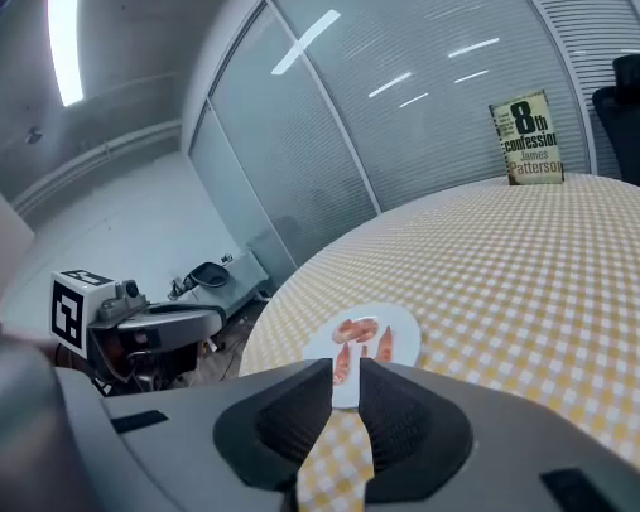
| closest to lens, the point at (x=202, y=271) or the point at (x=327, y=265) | The point at (x=327, y=265). |
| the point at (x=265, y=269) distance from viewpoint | 2.43 meters. |
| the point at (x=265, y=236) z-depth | 2.00 meters. |
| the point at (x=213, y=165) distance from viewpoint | 1.96 meters. |
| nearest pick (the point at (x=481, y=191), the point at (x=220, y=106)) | The point at (x=481, y=191). |
